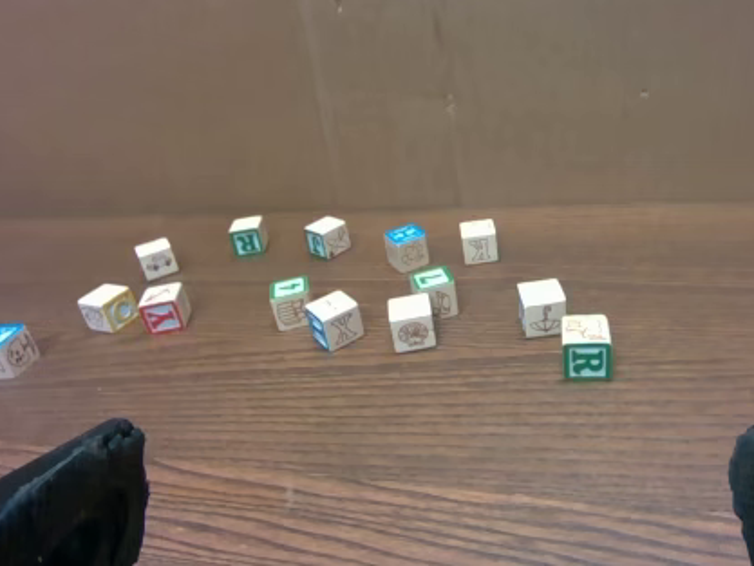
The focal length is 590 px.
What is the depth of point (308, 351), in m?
0.438
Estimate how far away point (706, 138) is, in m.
0.552
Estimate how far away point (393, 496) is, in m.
0.311
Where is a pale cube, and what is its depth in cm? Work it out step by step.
Pixel: (411, 310)
Edge pixels: (407, 297), (416, 349)
Size in pixels = √((416 - 407)² + (349 - 297)²) = 53 px
Actual size ≈ 3.7 cm
Depth = focal length × actual size / size in pixels = 590 × 3.7 / 53 = 41.2 cm
